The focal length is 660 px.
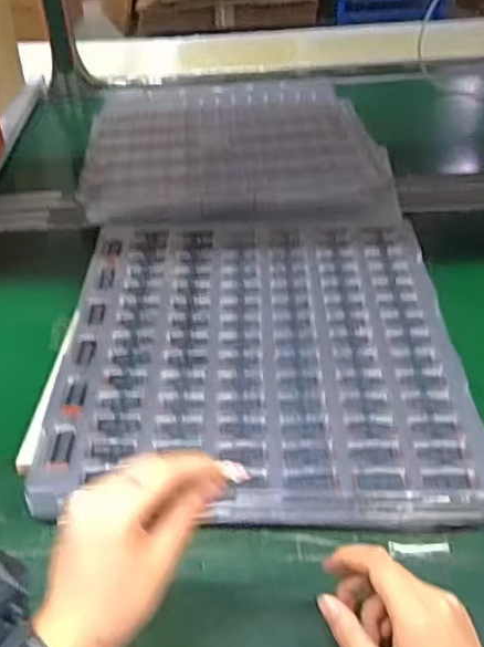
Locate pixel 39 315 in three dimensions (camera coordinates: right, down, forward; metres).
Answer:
(-0.413, -0.015, 1.319)

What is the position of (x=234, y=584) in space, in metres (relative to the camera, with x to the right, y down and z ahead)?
(-0.006, 0.208, 0.539)

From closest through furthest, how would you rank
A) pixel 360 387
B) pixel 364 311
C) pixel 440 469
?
pixel 440 469, pixel 360 387, pixel 364 311

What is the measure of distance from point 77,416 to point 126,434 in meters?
0.053

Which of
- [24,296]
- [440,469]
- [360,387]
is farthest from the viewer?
[24,296]

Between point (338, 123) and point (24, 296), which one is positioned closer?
point (338, 123)

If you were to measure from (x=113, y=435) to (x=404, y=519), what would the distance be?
0.841 feet

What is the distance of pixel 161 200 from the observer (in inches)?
33.72

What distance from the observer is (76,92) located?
1.338 meters

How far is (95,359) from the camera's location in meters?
0.661

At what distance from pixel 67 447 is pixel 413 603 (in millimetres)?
307

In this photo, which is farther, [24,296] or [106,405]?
[24,296]

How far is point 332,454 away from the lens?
1.891 feet

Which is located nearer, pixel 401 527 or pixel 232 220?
pixel 401 527

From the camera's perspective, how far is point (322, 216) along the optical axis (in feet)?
2.770

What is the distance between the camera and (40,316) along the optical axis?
1315 mm

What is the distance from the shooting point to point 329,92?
3.675 ft

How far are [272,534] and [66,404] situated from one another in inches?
8.73

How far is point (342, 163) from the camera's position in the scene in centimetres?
94.1

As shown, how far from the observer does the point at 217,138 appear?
3.289 ft

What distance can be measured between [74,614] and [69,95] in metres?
1.188

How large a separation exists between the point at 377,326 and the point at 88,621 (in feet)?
1.406

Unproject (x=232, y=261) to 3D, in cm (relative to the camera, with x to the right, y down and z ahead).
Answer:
(-1.1, -7.5, 78.9)
